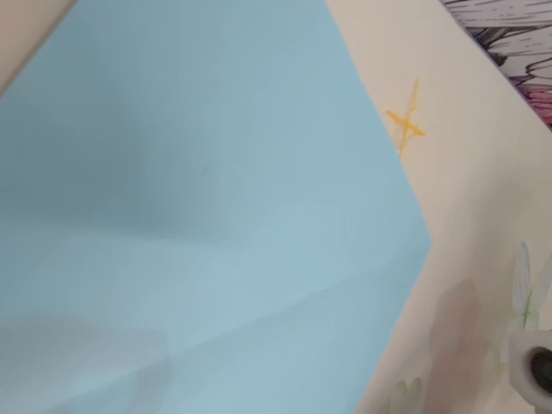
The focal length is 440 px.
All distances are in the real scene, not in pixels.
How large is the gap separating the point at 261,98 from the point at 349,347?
111 millimetres

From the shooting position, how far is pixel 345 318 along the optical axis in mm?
193

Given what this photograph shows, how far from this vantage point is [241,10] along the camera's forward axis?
0.126 m

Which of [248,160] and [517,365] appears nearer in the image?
[248,160]

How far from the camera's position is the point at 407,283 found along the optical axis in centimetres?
23.2

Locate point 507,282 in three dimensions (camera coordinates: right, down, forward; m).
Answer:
(0.142, 0.047, 0.342)

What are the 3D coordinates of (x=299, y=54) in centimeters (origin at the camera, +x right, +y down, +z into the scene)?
(0.6, -4.6, 14.8)

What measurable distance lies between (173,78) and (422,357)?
0.205 metres

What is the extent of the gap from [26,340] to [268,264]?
8.3 centimetres

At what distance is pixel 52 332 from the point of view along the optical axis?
9.4 cm

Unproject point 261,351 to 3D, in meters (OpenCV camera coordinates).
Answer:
(-0.006, 0.047, 0.155)

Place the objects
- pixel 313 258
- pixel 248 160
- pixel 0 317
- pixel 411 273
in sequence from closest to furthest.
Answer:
1. pixel 0 317
2. pixel 248 160
3. pixel 313 258
4. pixel 411 273

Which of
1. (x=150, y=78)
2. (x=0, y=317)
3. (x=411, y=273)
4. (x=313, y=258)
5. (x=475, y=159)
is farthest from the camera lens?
(x=475, y=159)

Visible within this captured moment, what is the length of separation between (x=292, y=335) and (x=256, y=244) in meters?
0.040

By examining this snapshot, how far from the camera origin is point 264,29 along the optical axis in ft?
0.441

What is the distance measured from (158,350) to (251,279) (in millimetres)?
39

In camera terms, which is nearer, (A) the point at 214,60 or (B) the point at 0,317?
(B) the point at 0,317

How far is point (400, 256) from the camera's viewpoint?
0.222 meters

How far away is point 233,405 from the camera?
14.7cm

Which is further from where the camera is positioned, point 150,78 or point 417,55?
point 417,55

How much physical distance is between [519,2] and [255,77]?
0.171 meters

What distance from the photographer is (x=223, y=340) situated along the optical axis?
13.9cm

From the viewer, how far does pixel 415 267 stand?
0.773ft
